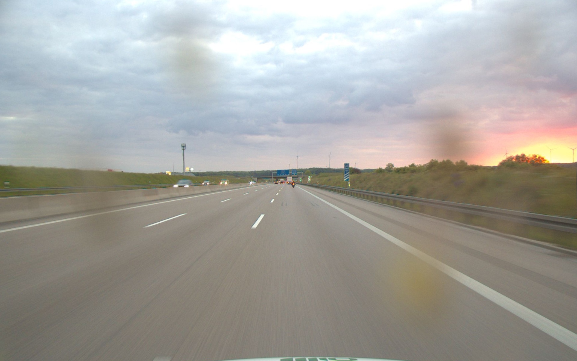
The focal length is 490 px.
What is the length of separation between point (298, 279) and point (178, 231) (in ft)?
25.1

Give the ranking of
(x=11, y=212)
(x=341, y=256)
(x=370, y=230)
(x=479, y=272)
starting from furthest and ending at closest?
(x=11, y=212)
(x=370, y=230)
(x=341, y=256)
(x=479, y=272)

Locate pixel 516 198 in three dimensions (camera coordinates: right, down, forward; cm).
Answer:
(901, 79, 1957)

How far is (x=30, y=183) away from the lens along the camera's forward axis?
60552mm

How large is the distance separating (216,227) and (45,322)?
33.4 feet

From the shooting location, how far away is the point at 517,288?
22.4 ft

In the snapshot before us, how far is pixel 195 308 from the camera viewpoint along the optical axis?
5.73 metres

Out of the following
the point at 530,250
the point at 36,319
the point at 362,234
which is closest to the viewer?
the point at 36,319

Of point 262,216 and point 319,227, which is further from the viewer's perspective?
point 262,216

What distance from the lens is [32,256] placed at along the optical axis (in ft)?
31.2

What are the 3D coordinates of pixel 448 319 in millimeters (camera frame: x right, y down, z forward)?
(1717, 1491, 5365)

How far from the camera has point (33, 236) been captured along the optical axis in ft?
42.3

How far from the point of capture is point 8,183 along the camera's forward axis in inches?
2208

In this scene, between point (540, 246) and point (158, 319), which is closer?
point (158, 319)

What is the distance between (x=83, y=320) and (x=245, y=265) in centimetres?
362

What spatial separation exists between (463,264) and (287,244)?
418 centimetres

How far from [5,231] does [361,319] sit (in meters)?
12.1

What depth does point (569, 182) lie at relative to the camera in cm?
1741

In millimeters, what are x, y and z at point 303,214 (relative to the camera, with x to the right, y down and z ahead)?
(478, 1529, 21446)

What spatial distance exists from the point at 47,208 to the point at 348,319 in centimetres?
1724

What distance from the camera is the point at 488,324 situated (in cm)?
514

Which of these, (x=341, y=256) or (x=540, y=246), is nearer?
(x=341, y=256)

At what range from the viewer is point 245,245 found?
1120 cm
